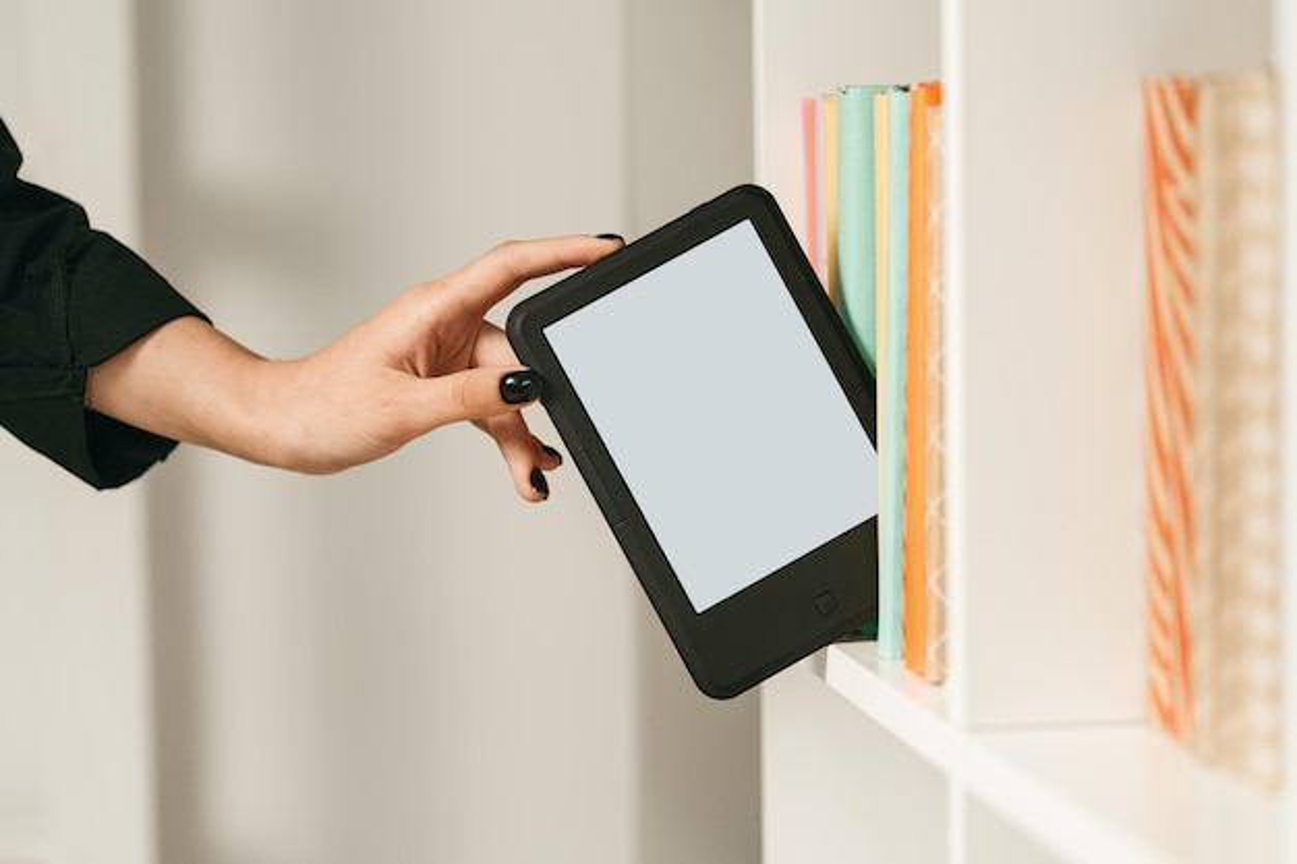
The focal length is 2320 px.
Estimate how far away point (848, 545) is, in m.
0.895
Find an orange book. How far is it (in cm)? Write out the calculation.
Position in the image: (1169, 394)
Edge pixels: (1169, 83), (1169, 730)
Span in pixels = 730 − 83 = 647 px
True span ≈ 19.9 cm
Distance = focal length × true span ÷ span in pixels = 2320 × 19.9 ÷ 647 = 71.4 cm
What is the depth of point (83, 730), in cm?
118.1
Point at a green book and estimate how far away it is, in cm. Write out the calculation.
Position in the image: (896, 380)
Edge pixels: (887, 657), (900, 90)
Span in pixels = √((900 − 887)² + (657 − 90)²) = 567 px
True span ≈ 20.9 cm
Distance = focal length × true span ÷ span in pixels = 2320 × 20.9 ÷ 567 = 85.5 cm
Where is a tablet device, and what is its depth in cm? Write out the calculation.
Position in the image: (717, 436)
Edge pixels: (655, 233), (792, 659)
Span in pixels = √((792 − 655)² + (659 − 233)²) = 447 px
True span ≈ 17.4 cm
Distance = focal length × true span ÷ span in pixels = 2320 × 17.4 ÷ 447 = 90.3 cm
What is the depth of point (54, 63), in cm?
116.6
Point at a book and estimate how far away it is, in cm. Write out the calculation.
Position in the image: (1235, 432)
Edge pixels: (1235, 77), (1242, 773)
Span in pixels = √((1242 − 1235)² + (773 − 77)²) = 696 px
True span ≈ 20.4 cm
Distance = focal length × true span ÷ span in pixels = 2320 × 20.4 ÷ 696 = 68.0 cm
